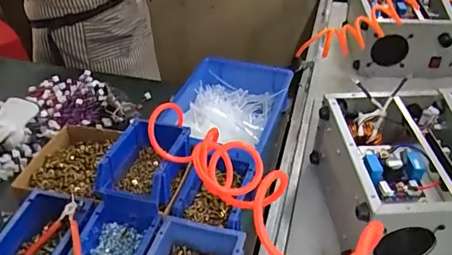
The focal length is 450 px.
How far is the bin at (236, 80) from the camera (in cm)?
91.6
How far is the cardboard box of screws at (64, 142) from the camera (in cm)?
80.3
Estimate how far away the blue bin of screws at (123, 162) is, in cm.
72.6
